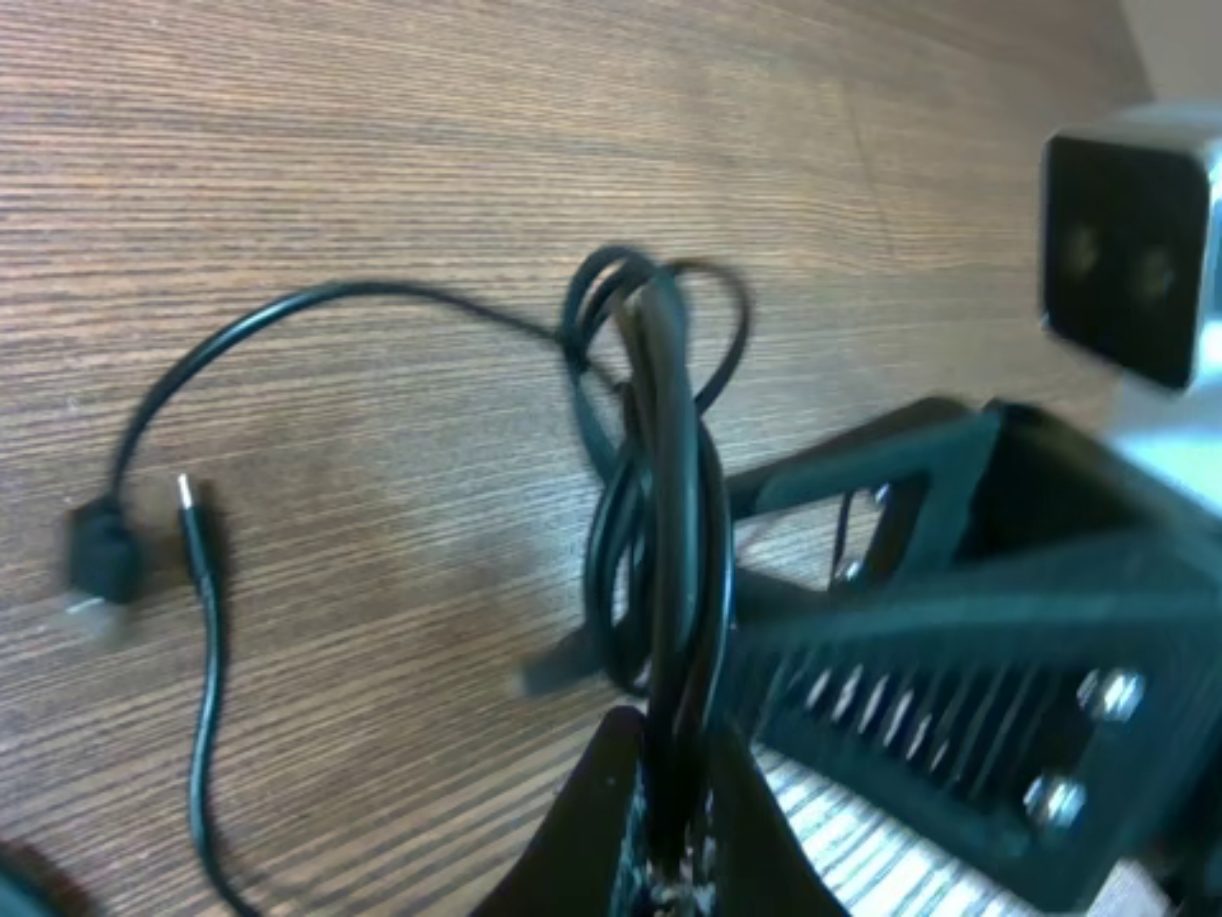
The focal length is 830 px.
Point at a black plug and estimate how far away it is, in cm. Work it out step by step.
Pixel: (105, 551)
Opposite edges: (104, 495), (104, 638)
Apparent size = 638 - 495 = 143 px
Physical size ≈ 3.0 cm
Distance = focal length × physical size / apparent size = 830 × 3.0 / 143 = 17.4 cm
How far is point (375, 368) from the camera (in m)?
0.222
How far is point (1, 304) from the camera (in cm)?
17.4
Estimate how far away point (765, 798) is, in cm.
7.2
